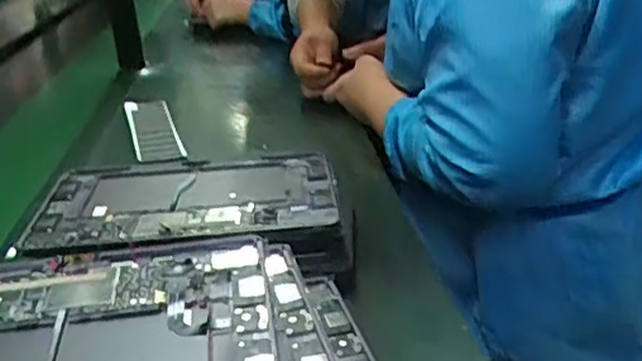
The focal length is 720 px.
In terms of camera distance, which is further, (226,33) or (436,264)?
(226,33)

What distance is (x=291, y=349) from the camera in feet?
1.372

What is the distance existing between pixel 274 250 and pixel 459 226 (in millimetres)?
381

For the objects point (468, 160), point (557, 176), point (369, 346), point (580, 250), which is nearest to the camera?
point (369, 346)

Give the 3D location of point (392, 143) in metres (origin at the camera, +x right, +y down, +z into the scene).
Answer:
(0.086, -0.045, 0.860)

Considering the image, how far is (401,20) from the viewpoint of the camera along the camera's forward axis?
0.862m

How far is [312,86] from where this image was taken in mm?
1147

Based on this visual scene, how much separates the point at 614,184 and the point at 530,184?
0.333 ft

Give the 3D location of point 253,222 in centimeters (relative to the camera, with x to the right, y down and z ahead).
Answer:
(-5.6, 3.5, 59.7)

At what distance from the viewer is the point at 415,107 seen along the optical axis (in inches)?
30.50

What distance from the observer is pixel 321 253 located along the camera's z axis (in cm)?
57.2

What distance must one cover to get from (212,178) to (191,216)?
0.096 metres

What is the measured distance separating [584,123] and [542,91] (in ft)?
0.363

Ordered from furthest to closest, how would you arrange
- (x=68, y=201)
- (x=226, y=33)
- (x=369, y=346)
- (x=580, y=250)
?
(x=226, y=33) → (x=580, y=250) → (x=68, y=201) → (x=369, y=346)

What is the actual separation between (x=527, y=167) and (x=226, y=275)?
0.433m

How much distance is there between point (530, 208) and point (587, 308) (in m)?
0.199

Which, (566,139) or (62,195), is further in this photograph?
(566,139)

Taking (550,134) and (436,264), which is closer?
(550,134)

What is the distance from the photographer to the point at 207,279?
435mm

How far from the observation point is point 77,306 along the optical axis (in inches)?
16.37

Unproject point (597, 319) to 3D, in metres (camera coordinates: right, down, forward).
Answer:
(0.358, 0.181, 0.923)

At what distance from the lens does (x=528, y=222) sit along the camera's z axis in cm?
82.4

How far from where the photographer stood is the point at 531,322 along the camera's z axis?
918 mm
